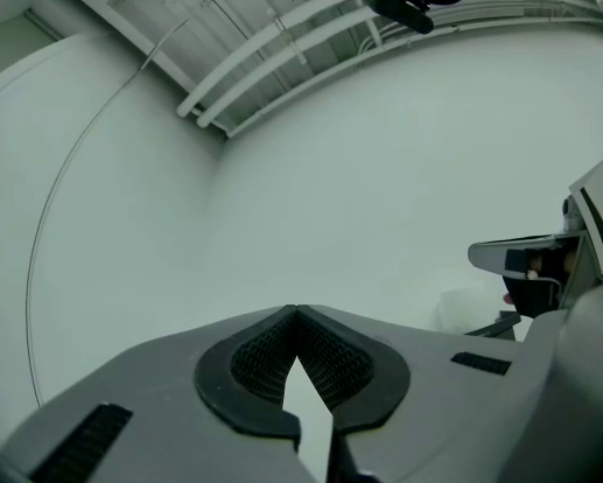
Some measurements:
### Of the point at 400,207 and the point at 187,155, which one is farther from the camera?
the point at 187,155

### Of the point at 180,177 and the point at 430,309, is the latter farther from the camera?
no

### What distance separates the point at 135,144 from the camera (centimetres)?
65.8 cm

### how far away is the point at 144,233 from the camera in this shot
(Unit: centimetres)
68.5 cm

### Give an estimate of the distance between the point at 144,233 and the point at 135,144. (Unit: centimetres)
53.8 cm

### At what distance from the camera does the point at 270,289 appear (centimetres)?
63.0 cm

